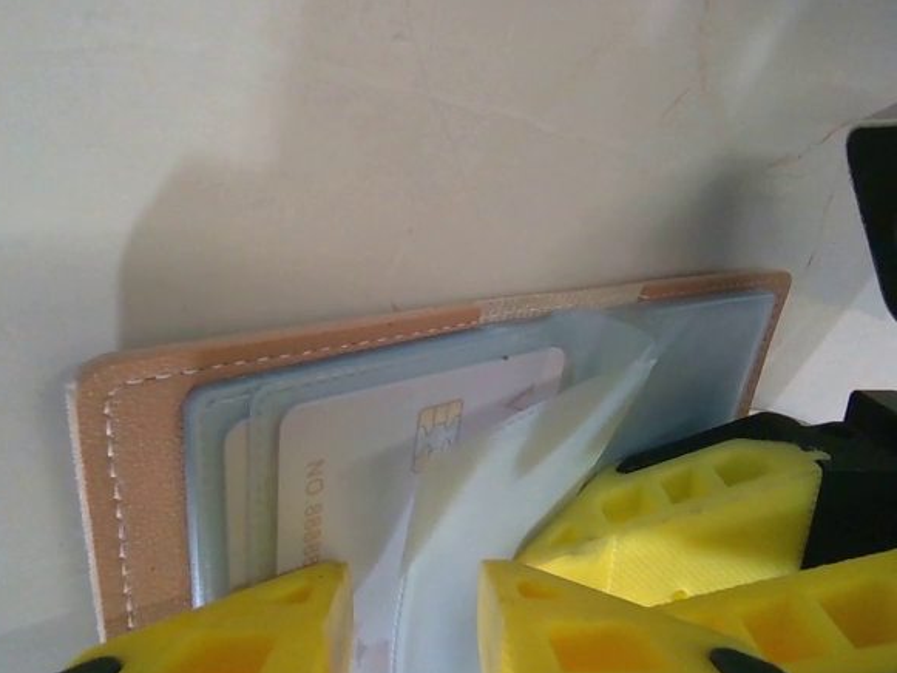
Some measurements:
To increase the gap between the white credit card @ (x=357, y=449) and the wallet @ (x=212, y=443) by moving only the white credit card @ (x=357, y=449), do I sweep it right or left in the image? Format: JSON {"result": "right"}
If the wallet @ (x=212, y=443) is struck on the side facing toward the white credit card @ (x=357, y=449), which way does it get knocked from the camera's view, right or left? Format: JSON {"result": "left"}
